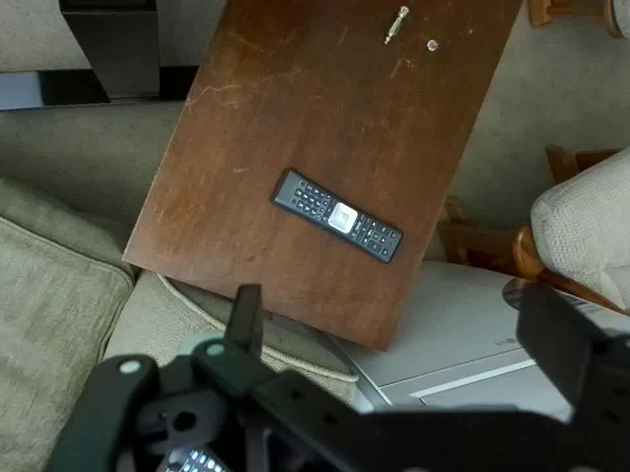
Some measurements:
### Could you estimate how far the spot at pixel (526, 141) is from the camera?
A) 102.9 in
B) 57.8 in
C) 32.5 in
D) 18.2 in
B

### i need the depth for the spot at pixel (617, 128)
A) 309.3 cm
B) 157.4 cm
B

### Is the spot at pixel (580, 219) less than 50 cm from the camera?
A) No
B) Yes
A

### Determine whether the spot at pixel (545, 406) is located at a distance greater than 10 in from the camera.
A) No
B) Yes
B

